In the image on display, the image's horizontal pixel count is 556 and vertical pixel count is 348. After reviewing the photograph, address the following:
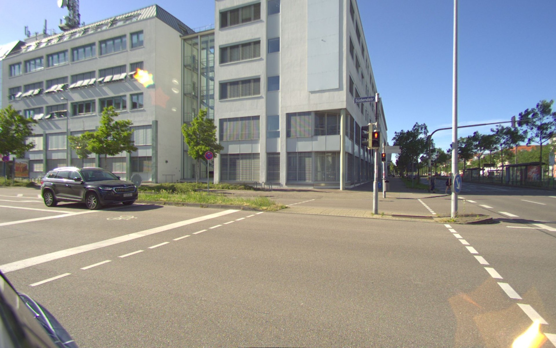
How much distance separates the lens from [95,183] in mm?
11750

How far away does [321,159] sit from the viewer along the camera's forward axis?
26056mm

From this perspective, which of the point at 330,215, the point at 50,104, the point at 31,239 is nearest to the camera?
the point at 31,239

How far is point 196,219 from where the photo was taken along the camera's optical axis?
9.21m

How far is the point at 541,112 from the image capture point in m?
30.1

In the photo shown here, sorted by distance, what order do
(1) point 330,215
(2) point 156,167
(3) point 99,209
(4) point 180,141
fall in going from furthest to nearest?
(4) point 180,141, (2) point 156,167, (3) point 99,209, (1) point 330,215

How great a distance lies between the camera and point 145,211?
11.3 m

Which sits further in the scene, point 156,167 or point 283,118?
point 156,167

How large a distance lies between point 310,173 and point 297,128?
4101 millimetres

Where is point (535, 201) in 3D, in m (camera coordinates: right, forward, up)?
(14.45, 15.99, -1.53)

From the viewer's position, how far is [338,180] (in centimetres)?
2667

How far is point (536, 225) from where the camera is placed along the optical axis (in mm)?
8114

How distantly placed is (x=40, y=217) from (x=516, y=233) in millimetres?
14151

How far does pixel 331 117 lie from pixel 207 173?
17.3 metres

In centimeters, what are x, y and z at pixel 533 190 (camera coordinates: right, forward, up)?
(2386, 2654, -160)

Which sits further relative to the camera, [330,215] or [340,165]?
[340,165]

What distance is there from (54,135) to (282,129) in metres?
33.8

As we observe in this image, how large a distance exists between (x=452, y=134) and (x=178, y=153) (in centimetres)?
3227

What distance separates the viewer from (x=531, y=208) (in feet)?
41.3

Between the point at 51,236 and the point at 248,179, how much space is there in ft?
70.8

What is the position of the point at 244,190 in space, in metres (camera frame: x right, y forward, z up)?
(-2.38, 23.70, -1.35)

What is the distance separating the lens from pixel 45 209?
11.9 m

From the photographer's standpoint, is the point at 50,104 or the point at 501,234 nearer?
the point at 501,234
